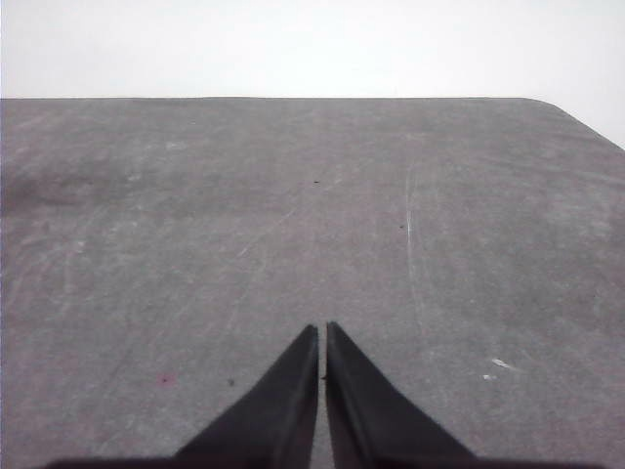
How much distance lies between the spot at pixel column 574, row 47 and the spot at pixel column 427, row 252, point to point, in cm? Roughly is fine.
They're about 52 cm apart.
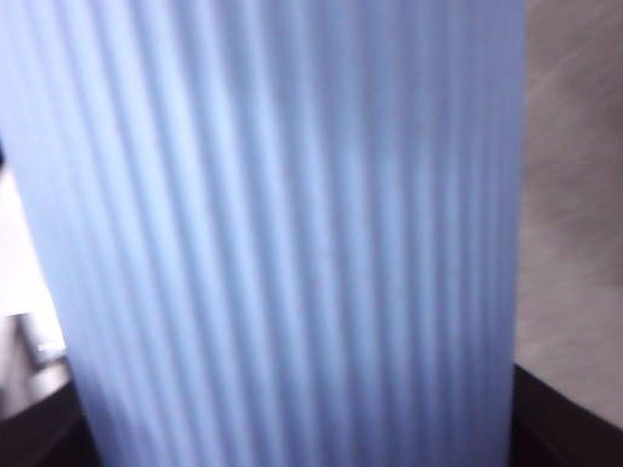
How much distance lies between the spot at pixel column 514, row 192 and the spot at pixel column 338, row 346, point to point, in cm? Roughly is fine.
They're about 3 cm apart.
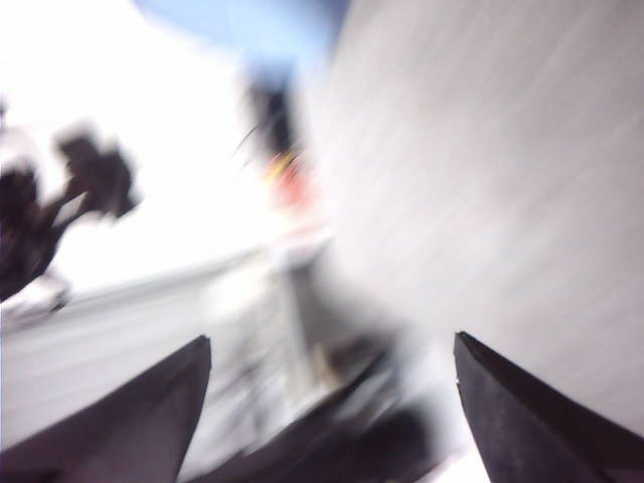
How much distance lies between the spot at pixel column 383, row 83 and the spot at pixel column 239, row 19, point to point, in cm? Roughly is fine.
They're about 15 cm apart.
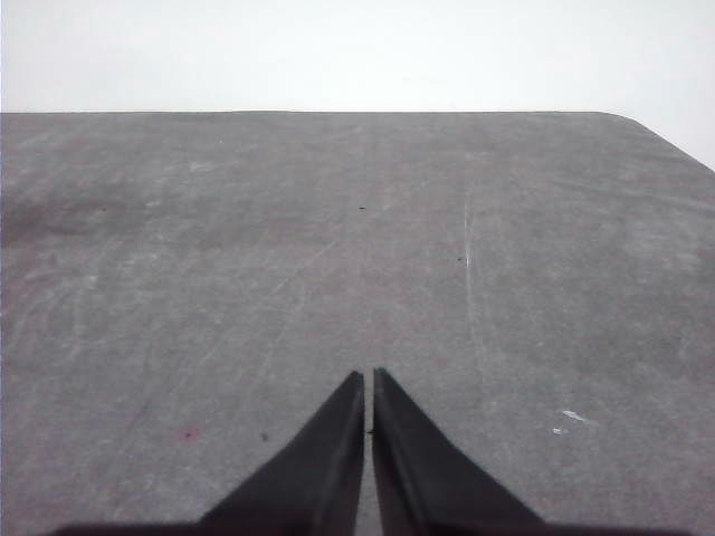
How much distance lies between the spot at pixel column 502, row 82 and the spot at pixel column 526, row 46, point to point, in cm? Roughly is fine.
They're about 5 cm apart.
